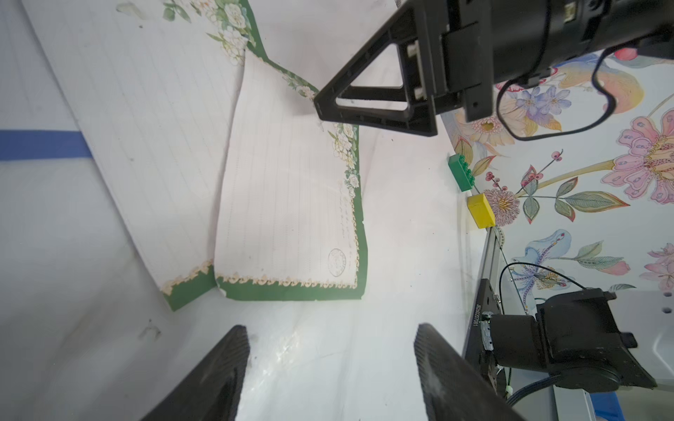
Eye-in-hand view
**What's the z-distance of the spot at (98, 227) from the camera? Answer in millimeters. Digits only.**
94

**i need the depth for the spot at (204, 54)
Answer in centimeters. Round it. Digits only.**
15

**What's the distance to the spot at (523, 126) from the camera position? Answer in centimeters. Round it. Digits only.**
49

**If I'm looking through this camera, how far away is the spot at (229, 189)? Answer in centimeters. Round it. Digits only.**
14

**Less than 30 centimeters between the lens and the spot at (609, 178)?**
no

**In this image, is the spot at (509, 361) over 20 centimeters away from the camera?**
yes

